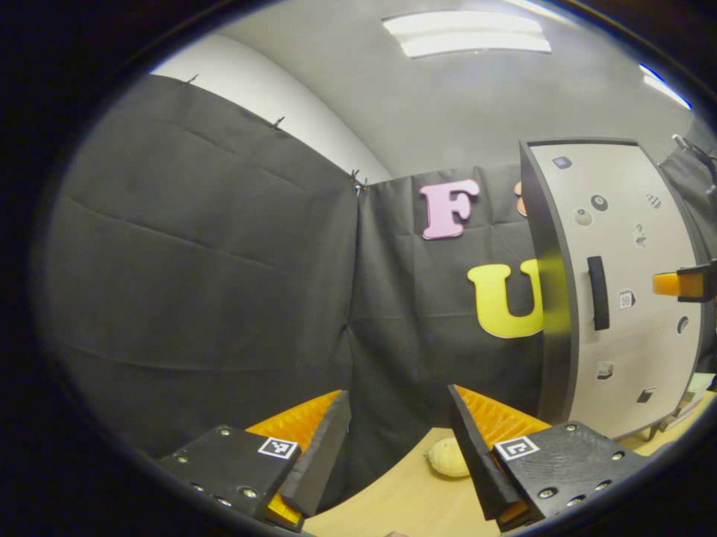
What's the distance from my viewpoint to the dark upright handle seen at (598, 292), in millimeters?
228 millimeters.
What distance is the cabinet seen at (557, 298) from the camera at, in millimeters?
380 millimeters.
Who's closer to the camera, pixel (337, 229) or pixel (278, 271)?
Pixel (278, 271).
Is it pixel (237, 379) or pixel (570, 250) that's closer to the camera?
Pixel (570, 250).
